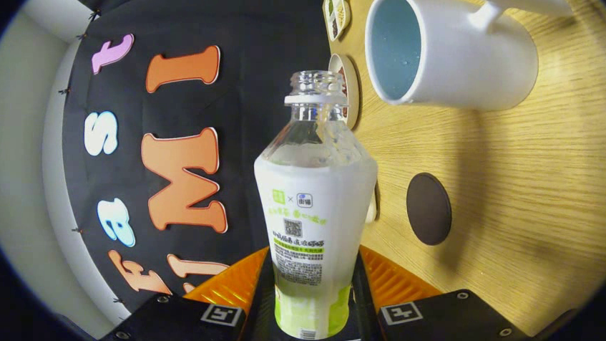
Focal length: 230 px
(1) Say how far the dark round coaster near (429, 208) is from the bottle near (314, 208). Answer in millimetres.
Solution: 224 mm
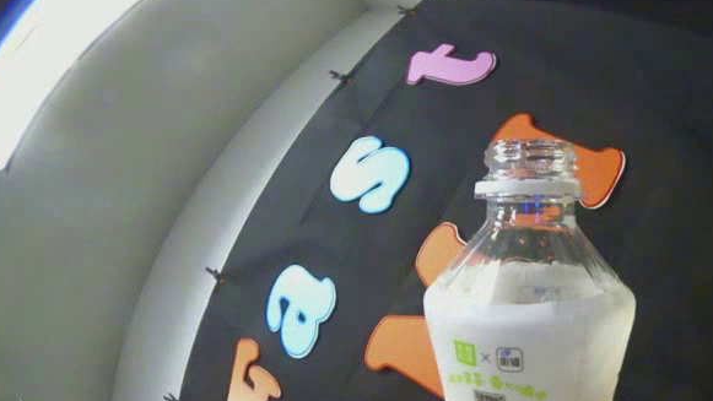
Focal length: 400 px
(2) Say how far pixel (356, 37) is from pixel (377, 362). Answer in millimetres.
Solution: 1807 mm
